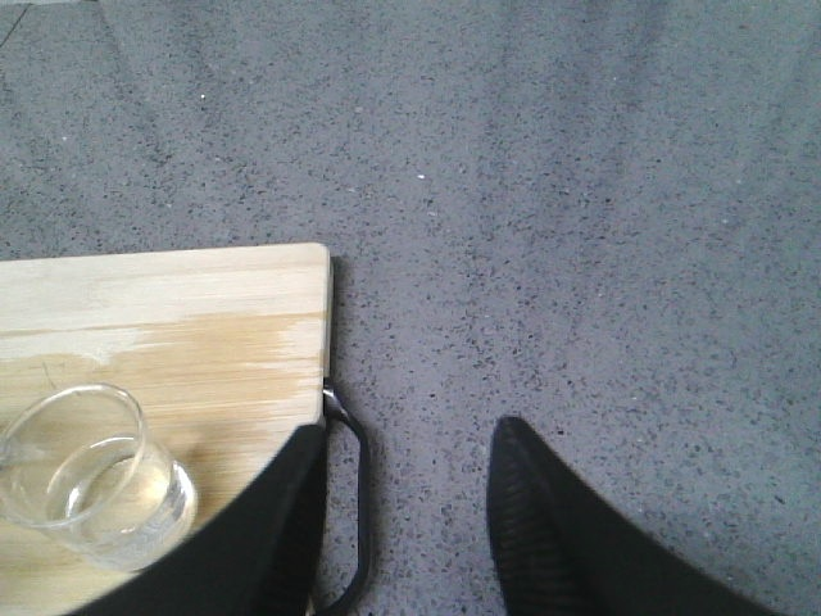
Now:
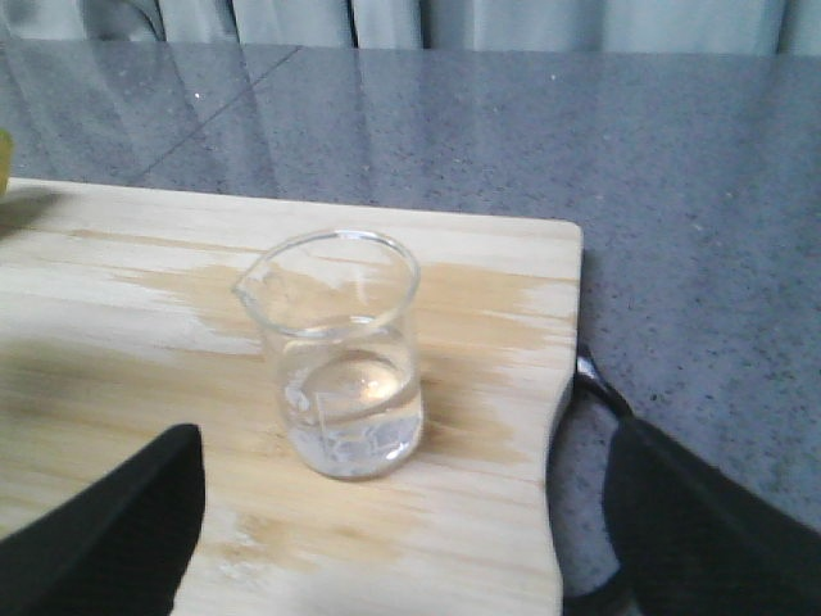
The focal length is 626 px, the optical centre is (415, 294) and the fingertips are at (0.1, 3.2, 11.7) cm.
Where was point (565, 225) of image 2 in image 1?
[314, 247]
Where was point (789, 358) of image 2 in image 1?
[492, 344]
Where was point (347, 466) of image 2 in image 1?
[146, 558]
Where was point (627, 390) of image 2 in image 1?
[372, 404]
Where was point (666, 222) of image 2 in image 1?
[407, 212]
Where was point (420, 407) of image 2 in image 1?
[192, 486]
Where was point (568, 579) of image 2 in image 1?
[325, 587]
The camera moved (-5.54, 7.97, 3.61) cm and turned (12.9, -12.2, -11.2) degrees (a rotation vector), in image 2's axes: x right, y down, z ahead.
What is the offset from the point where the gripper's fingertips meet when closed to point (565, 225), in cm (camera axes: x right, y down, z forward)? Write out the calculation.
Same point in image 1: (314, 247)
Lens distortion: small
Corrected for the turn = (314, 247) rotated by (-12.9, 12.2, 11.2) degrees = (445, 382)
Parallax in y = 382 - 225 = 157 px
Pixels from centre = 382 - 294 = 88 px
Depth = (focal length * move down - pixels from centre * move ahead) / parallax = (626 * 7.97 - 88 * 3.61) / 157 = (4989.22 - 317.68) / 157 = 4671.54 / 157 = 29.8 cm
Right of the camera = (x - centre x) * depth / focal length = (565 - 415) * 29.8 / 626 = 7.1 cm
Down from the camera = (y - centre y) * depth / focal length = (225 - 294) * 29.8 / 626 = -3.3 cm
Offset = (right, down, depth) - fingertips = (7.1, -3.3, 29.8) - (0.1, 3.2, 11.7) = (7.0, -6.5, 18.1) cm
Between the fingers? no
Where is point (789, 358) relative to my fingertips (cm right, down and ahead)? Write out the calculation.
Same point in image 1: (492, 344)
Lens distortion: small
Corrected for the turn = (492, 344) rotated by (-12.9, 12.2, 11.2) degrees = (613, 527)
Parallax in x = 613 - 789 = -176 px
Pixels from centre = 613 - 415 = 198 px
Depth = (focal length * move right - pixels from centre * move ahead) / parallax = (626 * (-5.54) - 198 * 3.61) / (-176) = (-3468.04 - 714.78) / (-176) = -4182.82 / (-176) = 23.8 cm
Right of the camera ≈ 14.0 cm
Down from the camera ≈ 2.4 cm
Offset = (right, down, depth) - fingertips = (14.0, 2.4, 23.8) - (0.1, 3.2, 11.7) = (13.9, -0.8, 12.1) cm
Between the fingers? no
